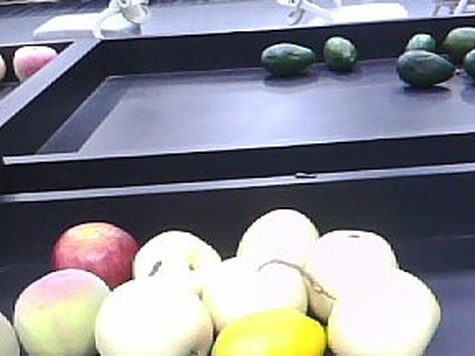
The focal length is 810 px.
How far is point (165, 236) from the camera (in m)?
0.709
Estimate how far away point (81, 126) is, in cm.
129.0
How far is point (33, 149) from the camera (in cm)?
115.7
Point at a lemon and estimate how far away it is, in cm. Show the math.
Location: (269, 353)
Edge pixels: (211, 355), (322, 355)
Size in pixels = 322 - 211 = 111 px
True size ≈ 8.1 cm
Distance = focal length · true size / size in pixels = 810 · 8.1 / 111 = 59.1 cm
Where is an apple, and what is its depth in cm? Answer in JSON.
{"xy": [152, 325], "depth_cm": 59.7}
